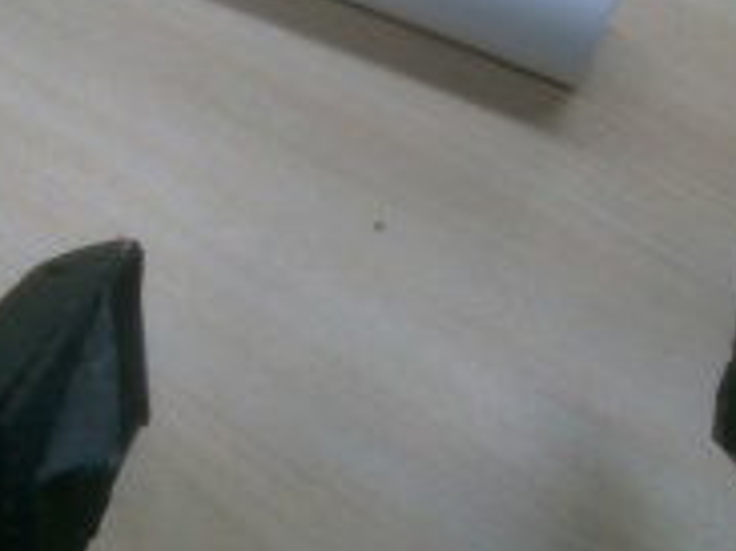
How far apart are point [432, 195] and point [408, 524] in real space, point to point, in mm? 53
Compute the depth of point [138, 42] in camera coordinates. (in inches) 6
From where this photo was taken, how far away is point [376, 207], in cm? 15
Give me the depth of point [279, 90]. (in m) 0.15
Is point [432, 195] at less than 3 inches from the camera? No
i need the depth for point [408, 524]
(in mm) 128
